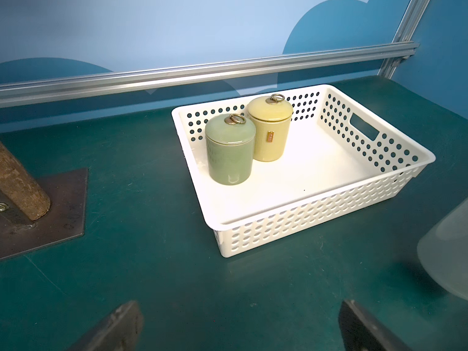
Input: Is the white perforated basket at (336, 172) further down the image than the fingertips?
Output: no
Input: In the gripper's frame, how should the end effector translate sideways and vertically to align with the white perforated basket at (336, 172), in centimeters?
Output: 17.4 to the right, 5.9 down
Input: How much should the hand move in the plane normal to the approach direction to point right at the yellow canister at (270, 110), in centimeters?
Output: 4.9 to the right, 4.0 up
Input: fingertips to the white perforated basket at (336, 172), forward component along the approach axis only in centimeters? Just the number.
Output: 28.7
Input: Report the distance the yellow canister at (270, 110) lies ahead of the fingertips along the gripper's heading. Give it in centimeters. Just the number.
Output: 29.4
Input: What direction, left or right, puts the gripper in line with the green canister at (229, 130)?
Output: left
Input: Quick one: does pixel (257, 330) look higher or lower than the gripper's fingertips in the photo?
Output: lower
